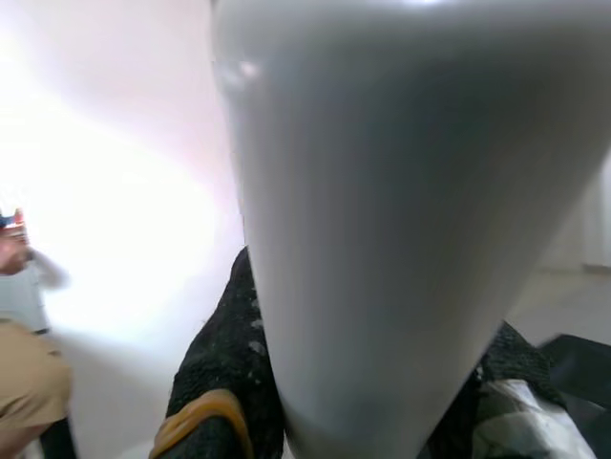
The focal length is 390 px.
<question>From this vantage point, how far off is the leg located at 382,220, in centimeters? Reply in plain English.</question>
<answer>From the lens, the leg located at 382,220 is about 4.8cm away.</answer>
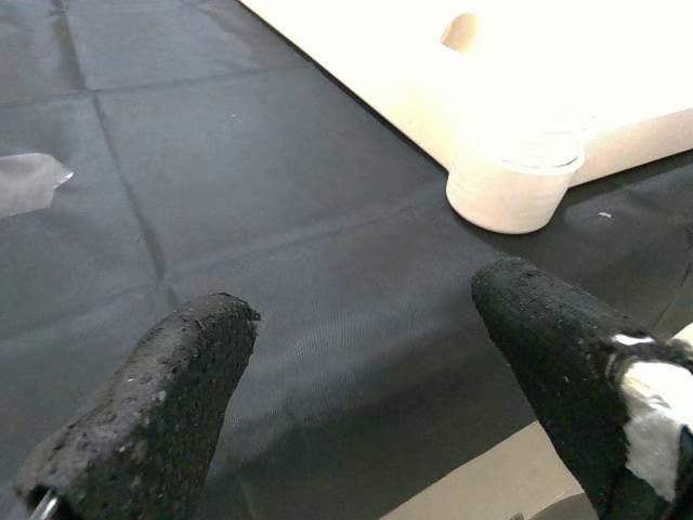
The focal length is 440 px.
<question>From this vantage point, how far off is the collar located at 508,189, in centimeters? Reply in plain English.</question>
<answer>From the lens, the collar located at 508,189 is about 19.1cm away.</answer>
